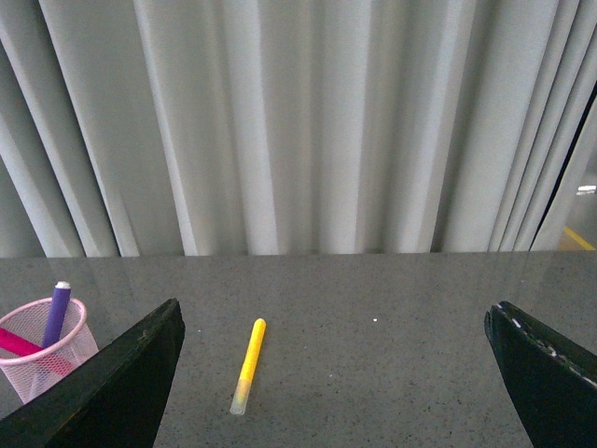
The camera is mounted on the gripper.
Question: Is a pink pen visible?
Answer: yes

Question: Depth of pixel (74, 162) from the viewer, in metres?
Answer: 0.574

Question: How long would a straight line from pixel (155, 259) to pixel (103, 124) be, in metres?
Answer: 0.241

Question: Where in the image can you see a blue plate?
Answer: not visible

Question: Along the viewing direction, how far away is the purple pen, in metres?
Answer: 0.397

